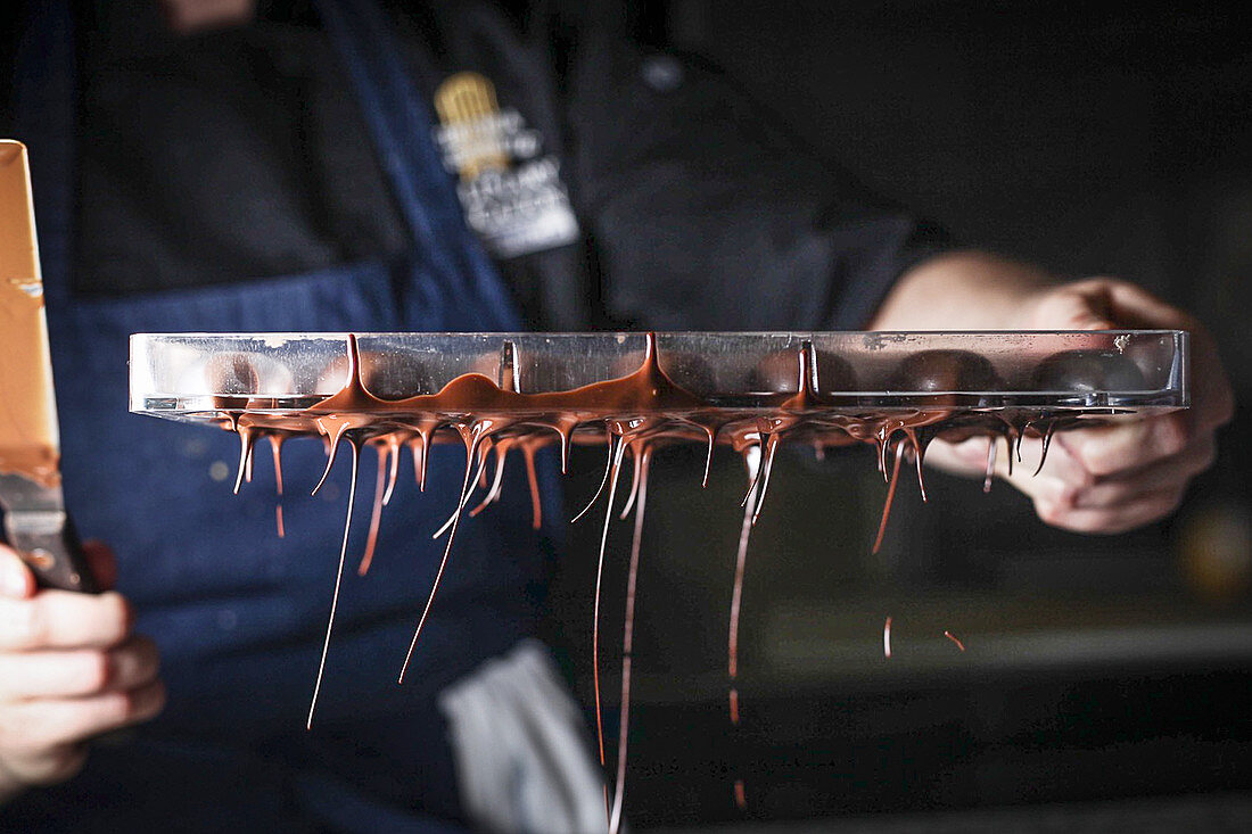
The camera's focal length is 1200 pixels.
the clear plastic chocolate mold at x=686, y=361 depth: 31.4 cm
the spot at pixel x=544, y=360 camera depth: 31.2 cm
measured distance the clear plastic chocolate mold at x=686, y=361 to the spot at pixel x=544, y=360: 3.7 cm
